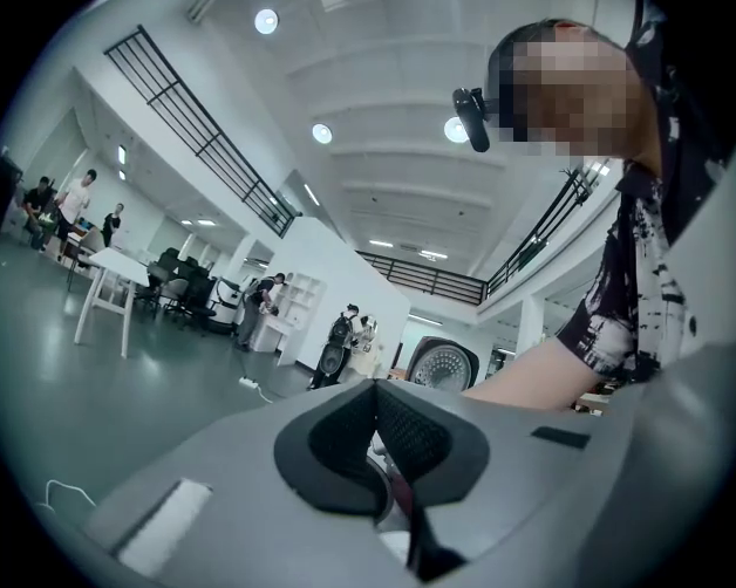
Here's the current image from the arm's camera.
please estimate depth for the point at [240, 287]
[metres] 3.31
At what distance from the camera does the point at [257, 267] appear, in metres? 7.06
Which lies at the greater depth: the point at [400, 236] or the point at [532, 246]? point at [400, 236]
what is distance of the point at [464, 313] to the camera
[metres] 4.41
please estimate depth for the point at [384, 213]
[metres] 7.22
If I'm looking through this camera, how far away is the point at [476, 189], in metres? 4.57
